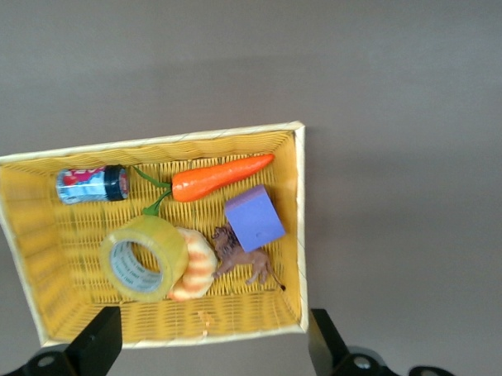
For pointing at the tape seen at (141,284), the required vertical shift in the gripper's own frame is down.
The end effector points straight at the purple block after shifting 2.8 cm to the right and 1.2 cm up.
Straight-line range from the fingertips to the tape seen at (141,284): 32.3 cm.
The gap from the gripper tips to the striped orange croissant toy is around 30.7 cm.
